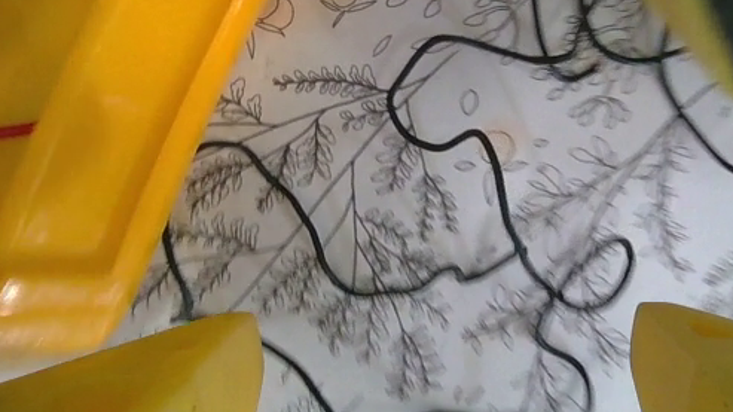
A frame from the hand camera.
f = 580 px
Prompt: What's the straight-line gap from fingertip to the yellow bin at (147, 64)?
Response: 6.9cm

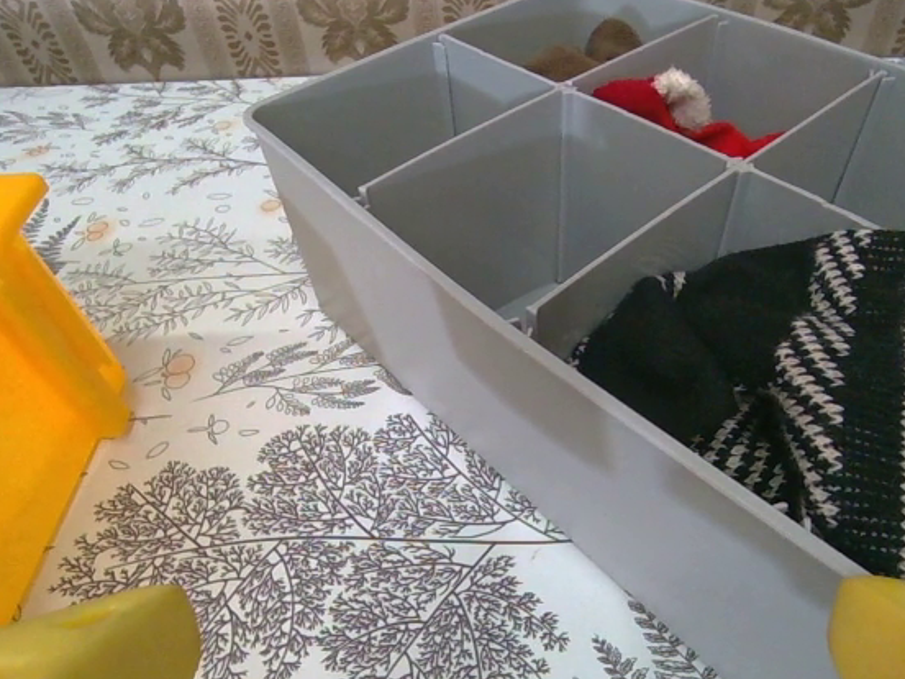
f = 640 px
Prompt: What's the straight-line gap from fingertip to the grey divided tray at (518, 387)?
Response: 5.7cm

